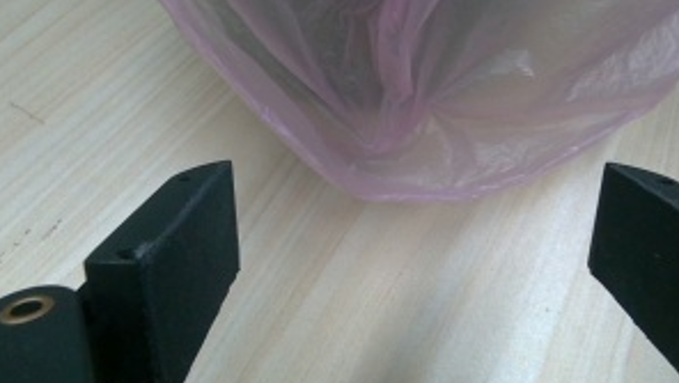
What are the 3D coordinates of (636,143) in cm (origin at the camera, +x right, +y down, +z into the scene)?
(13.4, -2.2, 21.5)

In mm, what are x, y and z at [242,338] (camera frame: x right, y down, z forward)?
(-32, 49, 172)

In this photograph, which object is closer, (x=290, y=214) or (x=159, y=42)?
(x=290, y=214)

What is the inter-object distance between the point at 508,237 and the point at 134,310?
0.154 m

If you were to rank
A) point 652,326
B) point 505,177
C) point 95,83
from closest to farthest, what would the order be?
1. point 652,326
2. point 505,177
3. point 95,83

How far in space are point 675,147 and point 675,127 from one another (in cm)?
1.2

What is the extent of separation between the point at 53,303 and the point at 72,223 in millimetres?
135

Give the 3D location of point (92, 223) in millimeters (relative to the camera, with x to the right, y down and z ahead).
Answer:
(-90, 11, 189)

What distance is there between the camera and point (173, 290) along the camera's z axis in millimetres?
76

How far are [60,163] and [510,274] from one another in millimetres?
178

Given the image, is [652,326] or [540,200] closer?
[652,326]

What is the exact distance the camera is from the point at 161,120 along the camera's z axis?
211mm

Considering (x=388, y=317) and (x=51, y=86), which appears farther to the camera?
(x=51, y=86)

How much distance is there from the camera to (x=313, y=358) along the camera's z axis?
169mm

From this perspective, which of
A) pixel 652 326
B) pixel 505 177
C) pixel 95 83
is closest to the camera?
pixel 652 326

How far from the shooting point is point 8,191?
0.194 m

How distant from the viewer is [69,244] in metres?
0.185

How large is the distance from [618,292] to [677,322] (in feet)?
0.049

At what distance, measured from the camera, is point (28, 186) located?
7.68 inches

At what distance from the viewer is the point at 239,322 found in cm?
17.4

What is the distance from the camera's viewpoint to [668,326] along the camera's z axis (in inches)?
3.08

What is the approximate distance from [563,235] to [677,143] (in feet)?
0.262

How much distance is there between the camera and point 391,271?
184 millimetres
